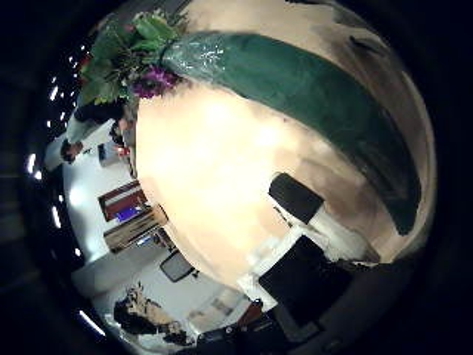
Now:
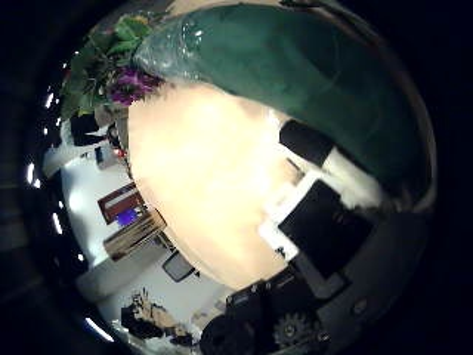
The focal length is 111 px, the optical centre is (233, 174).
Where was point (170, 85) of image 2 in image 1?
[188, 84]
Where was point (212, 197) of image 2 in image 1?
[218, 186]
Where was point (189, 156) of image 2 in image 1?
[200, 148]
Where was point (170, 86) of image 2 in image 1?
[187, 85]
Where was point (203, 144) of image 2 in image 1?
[214, 137]
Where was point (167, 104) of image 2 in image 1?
[182, 102]
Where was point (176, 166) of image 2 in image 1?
[186, 159]
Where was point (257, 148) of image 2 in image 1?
[261, 140]
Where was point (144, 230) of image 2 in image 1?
[143, 225]
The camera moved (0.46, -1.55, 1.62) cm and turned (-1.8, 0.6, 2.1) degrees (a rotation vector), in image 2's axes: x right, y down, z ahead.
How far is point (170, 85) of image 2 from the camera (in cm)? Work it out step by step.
Same point in image 1: (188, 84)
Lens distortion: too large to triangulate
Depth: about 9.8 cm
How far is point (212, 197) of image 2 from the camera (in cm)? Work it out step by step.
Same point in image 1: (218, 186)
Lens distortion: small
Corrected for the turn = (218, 186) rotated by (1.8, -0.6, -2.1) degrees = (217, 183)
Disparity in y = 183 - 197 = -14 px
Pixels from centre = 183 - 174 = 9 px
Depth = (focal length * move down - pixels from centre * move ahead) / disparity = (111 * (-1.55) - 9 * 1.62) / (-14) = (-172.05 - 14.58) / (-14) = -186.63 / (-14) = 13.3 cm
